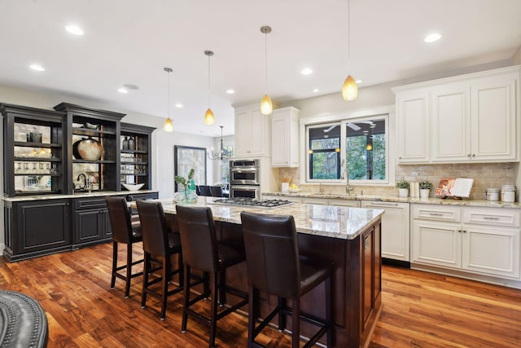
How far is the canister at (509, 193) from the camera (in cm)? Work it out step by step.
Edge pixels: (508, 184), (508, 202)
Actual span ≈ 22.1 cm
Span in pixels = 202 − 184 = 18 px
Focal length ≈ 270 px
Depth = focal length × actual span ÷ span in pixels = 270 × 22.1 ÷ 18 = 331.5 cm
